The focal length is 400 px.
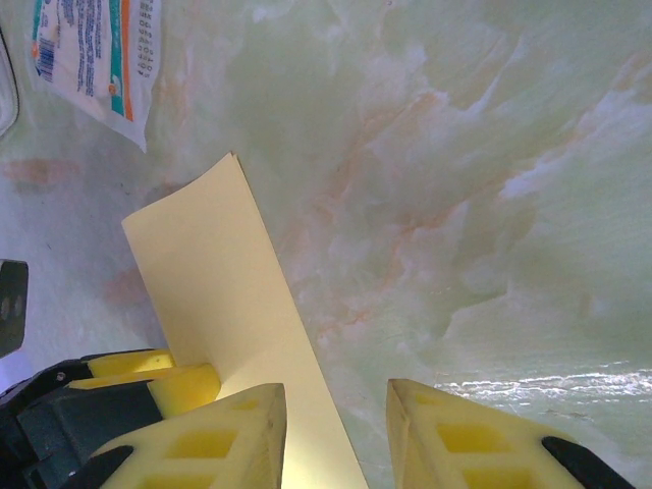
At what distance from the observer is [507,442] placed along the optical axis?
0.210ft

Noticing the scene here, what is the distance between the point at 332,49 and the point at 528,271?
0.300 ft

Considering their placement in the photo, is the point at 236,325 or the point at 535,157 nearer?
the point at 535,157

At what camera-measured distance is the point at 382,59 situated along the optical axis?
0.391 ft

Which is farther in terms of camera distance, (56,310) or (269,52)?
(56,310)

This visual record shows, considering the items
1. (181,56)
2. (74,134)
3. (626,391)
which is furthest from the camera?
(74,134)

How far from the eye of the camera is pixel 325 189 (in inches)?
5.72

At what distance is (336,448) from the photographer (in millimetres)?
175

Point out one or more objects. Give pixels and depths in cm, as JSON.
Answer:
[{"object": "marbled table", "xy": [479, 183], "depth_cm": 11.0}]

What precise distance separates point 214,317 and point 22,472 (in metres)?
0.094

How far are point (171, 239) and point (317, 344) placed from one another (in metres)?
0.108

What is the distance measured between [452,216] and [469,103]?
0.104ft

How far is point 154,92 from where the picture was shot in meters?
0.193

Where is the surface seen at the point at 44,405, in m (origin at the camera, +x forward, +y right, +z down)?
(0.154, -0.111, 0.063)

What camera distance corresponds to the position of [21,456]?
0.158 metres

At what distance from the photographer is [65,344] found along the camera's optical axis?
1.382 ft

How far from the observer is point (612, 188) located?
92 mm

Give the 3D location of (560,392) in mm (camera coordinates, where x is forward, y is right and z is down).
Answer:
(110, 65, 41)
